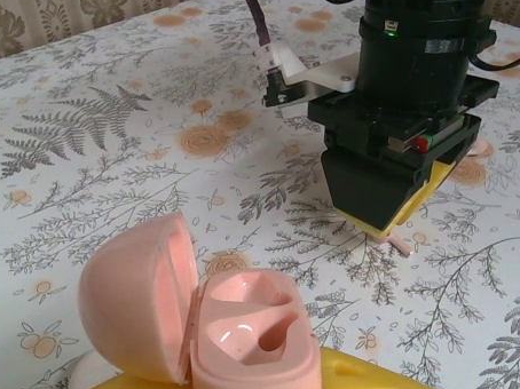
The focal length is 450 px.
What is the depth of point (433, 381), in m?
0.24
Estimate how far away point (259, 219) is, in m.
0.33
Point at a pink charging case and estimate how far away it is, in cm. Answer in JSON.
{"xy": [236, 336], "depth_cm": 7.5}
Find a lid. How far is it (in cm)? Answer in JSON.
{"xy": [139, 282], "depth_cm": 6.3}
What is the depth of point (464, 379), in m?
0.24
